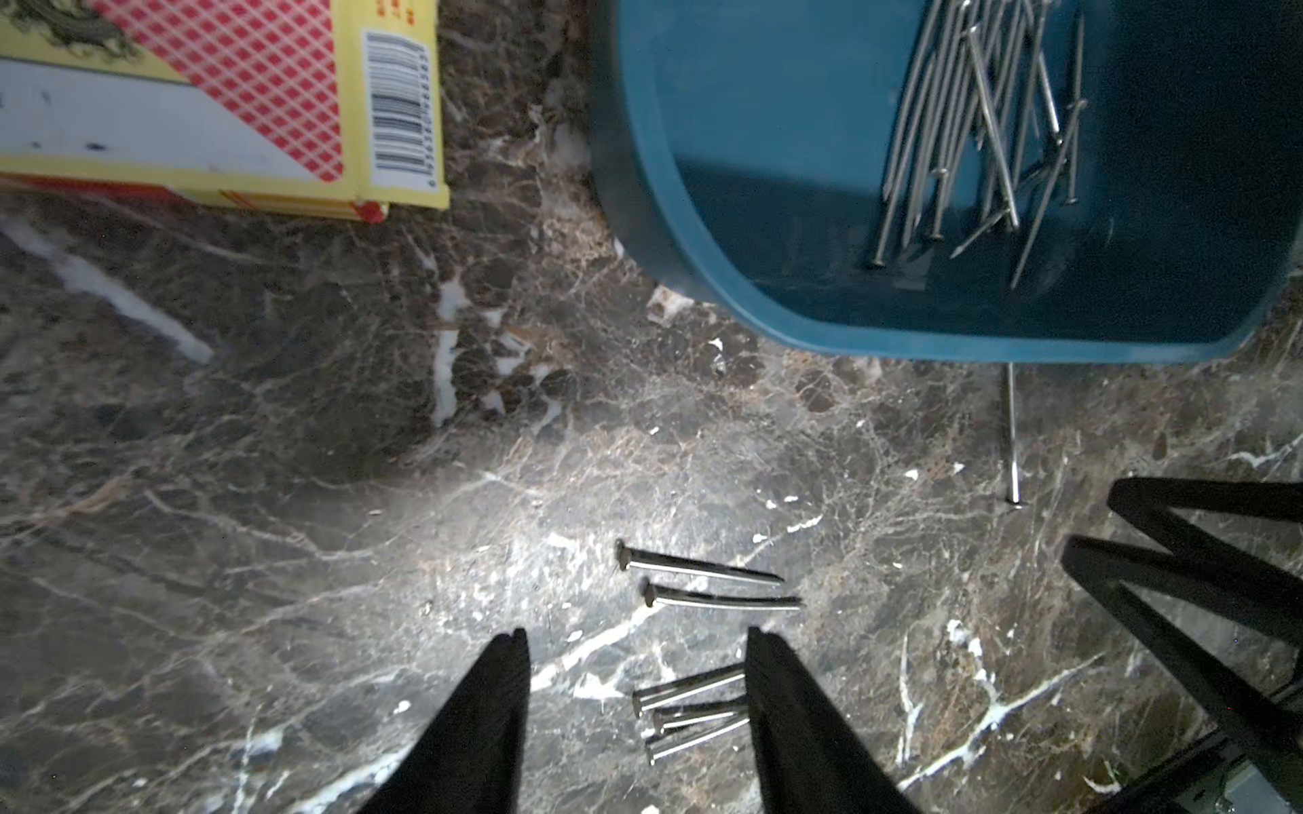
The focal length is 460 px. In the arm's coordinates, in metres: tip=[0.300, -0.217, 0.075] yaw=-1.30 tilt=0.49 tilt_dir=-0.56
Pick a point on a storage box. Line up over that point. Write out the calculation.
Storage box: pixel (228, 103)
Where the gripper would land: (573, 533)
Offset right in the image ≈ -0.072 m
Offset up in the image ≈ 0.105 m
Image right, in the arm's axes = (cos(yaw), sin(yaw)) = (cos(-1.30), sin(-1.30)) = (0.267, -0.964)
Image up, in the arm's axes = (-sin(yaw), cos(yaw)) = (0.964, 0.267)
Move = offset right × image right + offset up × image up = -0.072 × (0.267, -0.964) + 0.105 × (0.964, 0.267) = (0.082, 0.097) m
New position = tip + move = (0.300, -0.217) + (0.082, 0.097) = (0.382, -0.120) m
Distance to move = √(0.082² + 0.097²) = 0.127 m
Lined up already (within 0.02 m)? 0.127 ≥ 0.02, so no
